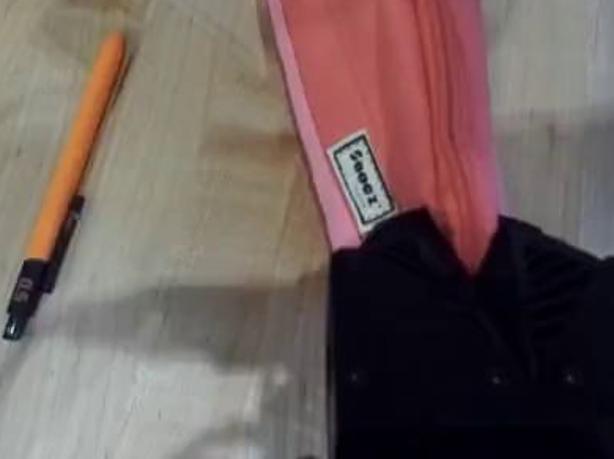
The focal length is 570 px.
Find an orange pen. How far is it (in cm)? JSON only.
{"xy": [59, 217], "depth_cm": 24.5}
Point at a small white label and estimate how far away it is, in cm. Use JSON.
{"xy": [353, 157], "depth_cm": 22.5}
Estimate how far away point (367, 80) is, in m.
0.22
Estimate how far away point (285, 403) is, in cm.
23.7
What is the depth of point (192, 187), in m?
0.26
